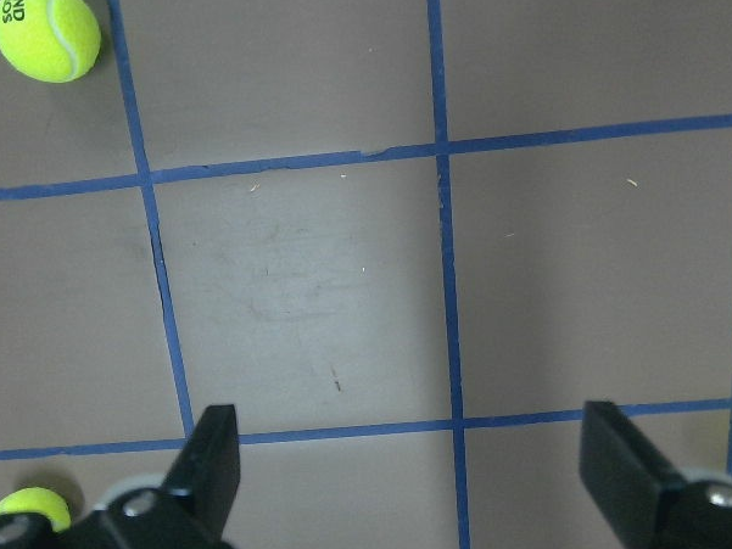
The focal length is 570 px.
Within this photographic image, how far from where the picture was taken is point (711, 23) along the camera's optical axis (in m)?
0.42

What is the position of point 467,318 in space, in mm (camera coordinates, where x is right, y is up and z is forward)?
(85, -37, 477)

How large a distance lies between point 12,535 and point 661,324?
48.8cm

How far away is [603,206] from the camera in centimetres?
45.2

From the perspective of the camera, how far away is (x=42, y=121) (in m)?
0.45

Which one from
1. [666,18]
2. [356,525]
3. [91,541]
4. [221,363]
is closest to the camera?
[91,541]

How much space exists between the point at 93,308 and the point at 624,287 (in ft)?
1.46

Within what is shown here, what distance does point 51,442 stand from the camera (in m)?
0.52

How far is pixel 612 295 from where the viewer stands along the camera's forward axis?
469 millimetres

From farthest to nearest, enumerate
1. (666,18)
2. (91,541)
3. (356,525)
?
(356,525), (666,18), (91,541)

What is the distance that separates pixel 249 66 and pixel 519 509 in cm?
44.6

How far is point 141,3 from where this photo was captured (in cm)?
42.8

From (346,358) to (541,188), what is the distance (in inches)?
8.39

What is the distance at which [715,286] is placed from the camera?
46.4 cm

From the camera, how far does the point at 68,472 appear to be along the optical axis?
524 mm

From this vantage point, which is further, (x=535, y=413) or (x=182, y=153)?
(x=535, y=413)

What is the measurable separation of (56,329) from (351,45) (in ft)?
1.12

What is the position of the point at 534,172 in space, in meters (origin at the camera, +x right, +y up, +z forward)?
(0.132, 0.080, 0.447)

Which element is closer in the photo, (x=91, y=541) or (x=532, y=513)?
(x=91, y=541)

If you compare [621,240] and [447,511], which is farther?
[447,511]

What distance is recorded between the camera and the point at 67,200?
465 mm

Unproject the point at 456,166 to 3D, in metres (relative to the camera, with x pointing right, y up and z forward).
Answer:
(0.071, 0.085, 0.448)

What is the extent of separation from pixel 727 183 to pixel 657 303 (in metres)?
0.11
